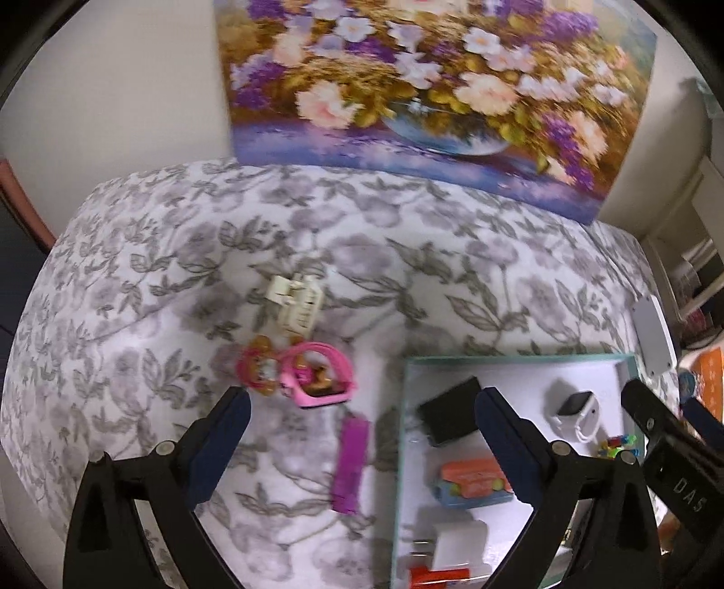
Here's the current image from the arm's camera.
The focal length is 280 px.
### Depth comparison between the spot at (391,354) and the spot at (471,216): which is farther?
the spot at (471,216)

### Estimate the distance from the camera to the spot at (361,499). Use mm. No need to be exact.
roughly 190 mm

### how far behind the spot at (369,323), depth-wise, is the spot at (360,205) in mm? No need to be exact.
roughly 72 mm

